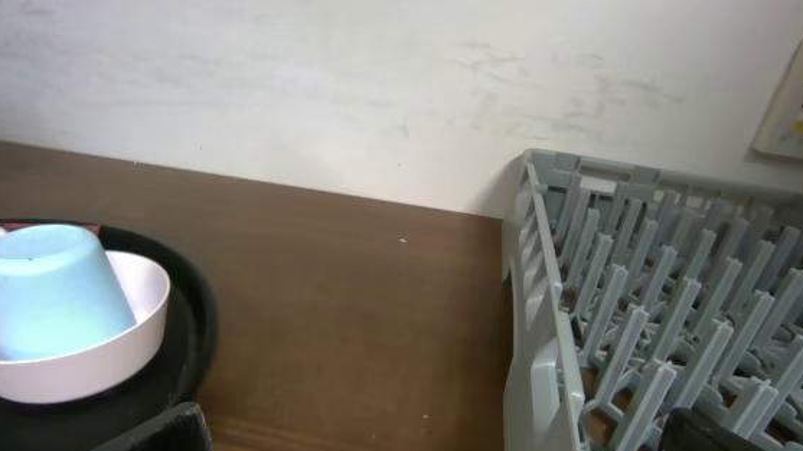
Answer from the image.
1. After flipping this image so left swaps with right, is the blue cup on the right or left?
right
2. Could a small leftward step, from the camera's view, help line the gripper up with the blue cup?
yes
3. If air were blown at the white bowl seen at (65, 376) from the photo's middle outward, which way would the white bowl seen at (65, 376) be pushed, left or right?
left
